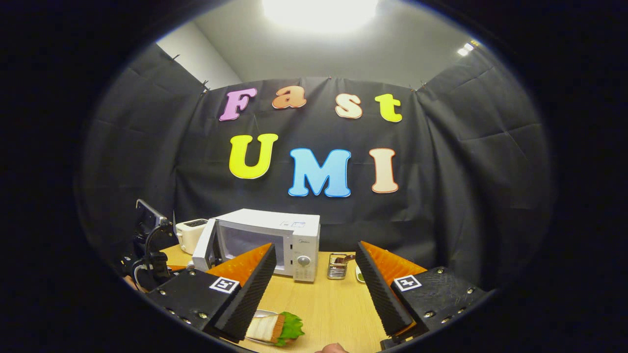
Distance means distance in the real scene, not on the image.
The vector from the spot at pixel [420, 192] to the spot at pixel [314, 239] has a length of seven hundred forty-four millimetres.
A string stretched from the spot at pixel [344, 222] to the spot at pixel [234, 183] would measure seven hundred one millimetres.
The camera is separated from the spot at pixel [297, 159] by eight hundred eighty-five millimetres.
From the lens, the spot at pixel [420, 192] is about eight hundred nine millimetres away.
